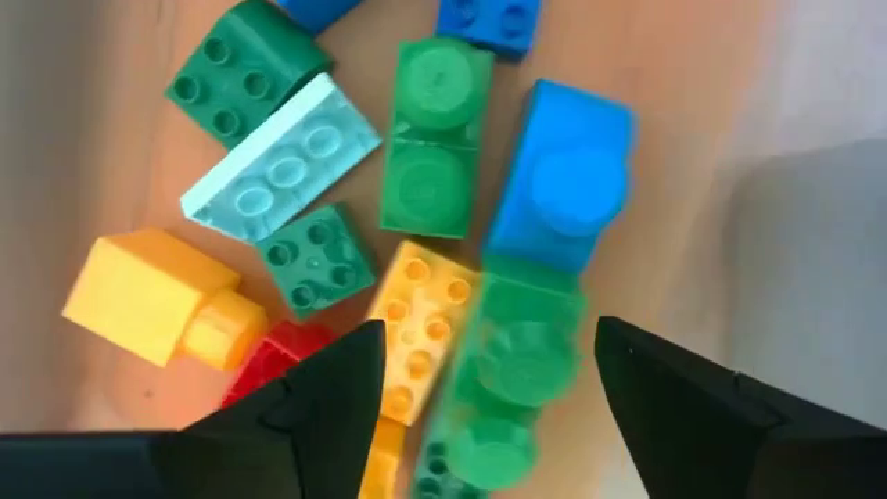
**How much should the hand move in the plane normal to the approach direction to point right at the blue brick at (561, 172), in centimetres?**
1.9 to the right; 3.6 up

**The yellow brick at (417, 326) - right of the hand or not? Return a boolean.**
false

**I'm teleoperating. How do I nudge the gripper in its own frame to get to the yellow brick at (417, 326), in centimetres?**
2.1 to the left; 2.2 down; 4.3 forward

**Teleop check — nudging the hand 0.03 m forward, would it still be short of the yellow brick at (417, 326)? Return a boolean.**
true

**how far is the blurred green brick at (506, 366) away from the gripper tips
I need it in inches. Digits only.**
0.6

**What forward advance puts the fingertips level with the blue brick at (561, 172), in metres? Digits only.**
0.019

